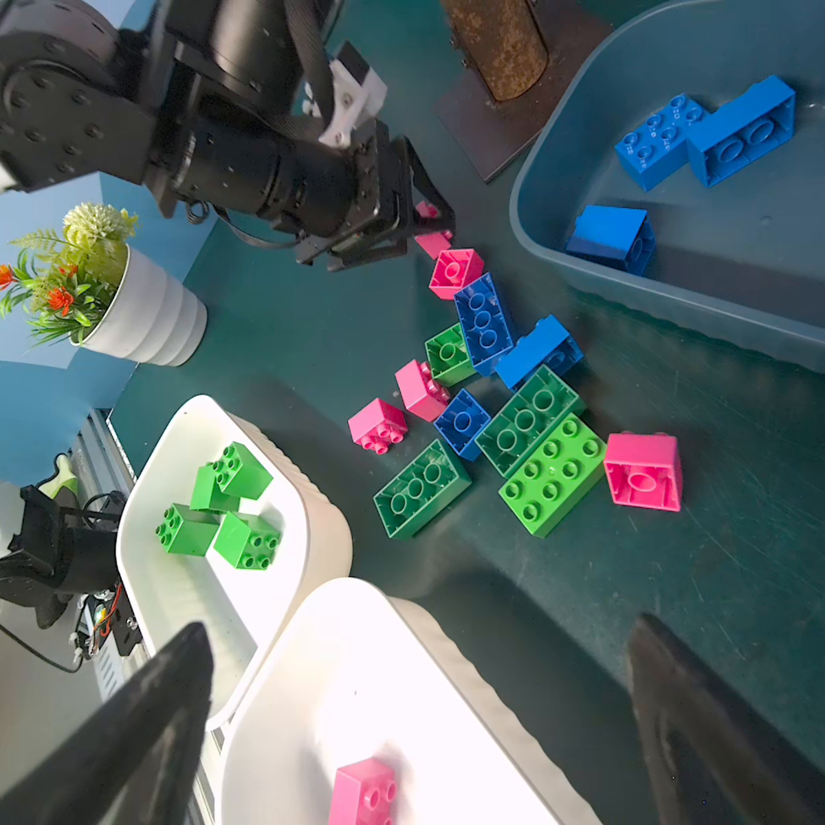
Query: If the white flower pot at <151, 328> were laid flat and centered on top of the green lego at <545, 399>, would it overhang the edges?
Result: Yes.
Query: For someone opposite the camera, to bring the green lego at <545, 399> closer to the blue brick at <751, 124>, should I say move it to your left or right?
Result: Left.
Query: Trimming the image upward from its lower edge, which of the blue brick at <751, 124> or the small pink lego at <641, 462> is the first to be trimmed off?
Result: The small pink lego.
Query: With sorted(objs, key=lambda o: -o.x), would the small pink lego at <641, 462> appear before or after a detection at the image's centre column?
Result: Before.
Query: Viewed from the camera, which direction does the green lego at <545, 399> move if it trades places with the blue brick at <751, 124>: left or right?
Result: Right.
